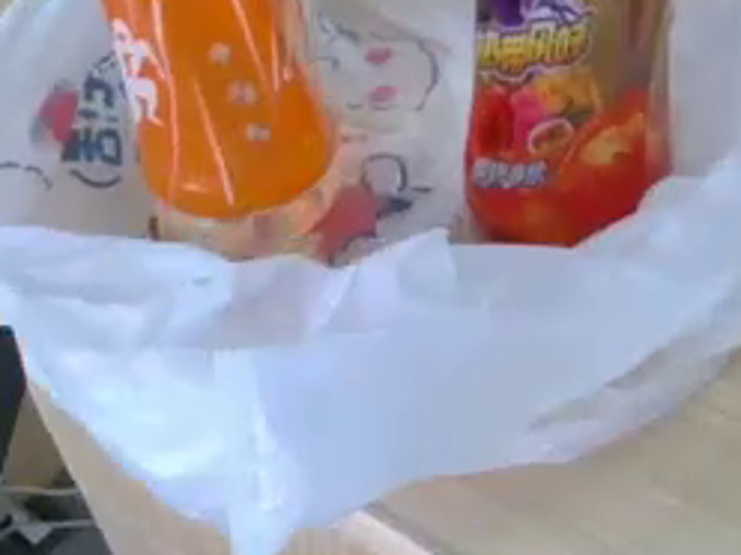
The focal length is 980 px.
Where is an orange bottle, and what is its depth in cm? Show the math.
Pixel: (204, 40)
Endpoints: (119, 47), (305, 15)
Size in the image = √((305 - 119)² + (47 - 15)²) = 189 px
True size ≈ 5.5 cm
Distance from the camera = focal length × true size / size in the image = 980 × 5.5 / 189 = 28.5 cm
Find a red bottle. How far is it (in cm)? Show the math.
Pixel: (578, 70)
Endpoints: (476, 45), (661, 55)
Size in the image = √((661 - 476)² + (55 - 45)²) = 185 px
True size ≈ 4.9 cm
Distance from the camera = focal length × true size / size in the image = 980 × 4.9 / 185 = 26.0 cm
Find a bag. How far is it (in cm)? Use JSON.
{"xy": [371, 353], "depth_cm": 19.9}
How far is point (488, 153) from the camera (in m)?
0.29
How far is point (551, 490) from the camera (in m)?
0.26
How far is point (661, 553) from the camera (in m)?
0.24
